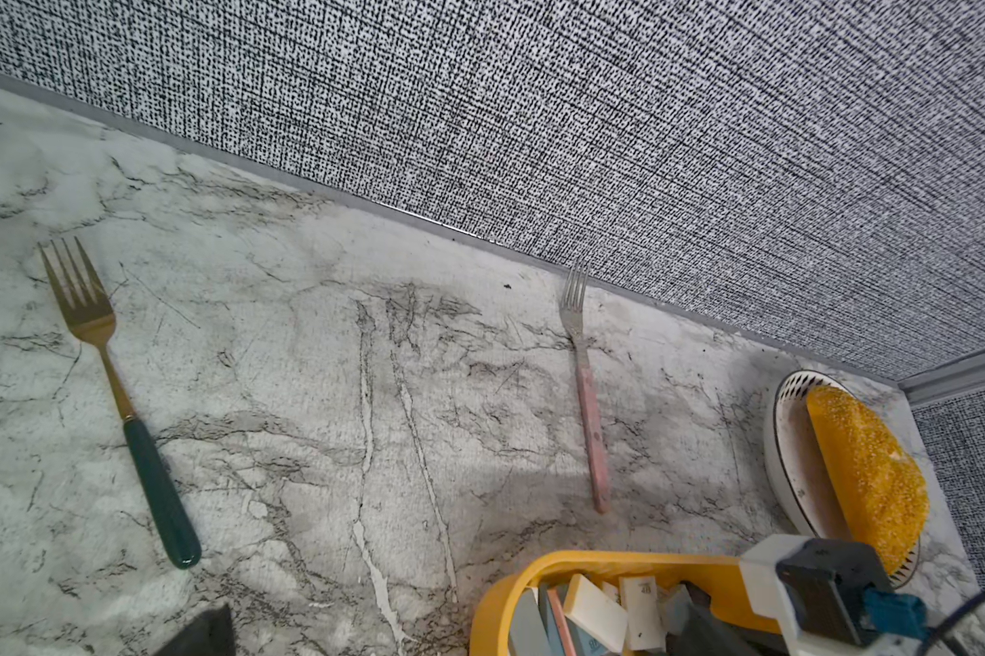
Which way, and how far, should the hand shift sideways to be centered on the dark grey eraser @ column 528, row 640? Roughly is fine.

51 mm right

Which way, and how far, should the hand shift sideways to be centered on the pink-handled fork @ column 573, row 293? Roughly is fine.

122 mm right

Which way, and how far, should the hand shift sideways to be centered on the green-handled fork @ column 81, row 299? Roughly is fine.

214 mm left

vertical offset, wrist-cam image, gripper line to the dark grey eraser @ column 528, row 640
Roughly is fine.

176 mm down

Robot, how far forward along the tool axis is the green-handled fork @ column 81, row 299 from your fingertips? Roughly is fine.

194 mm

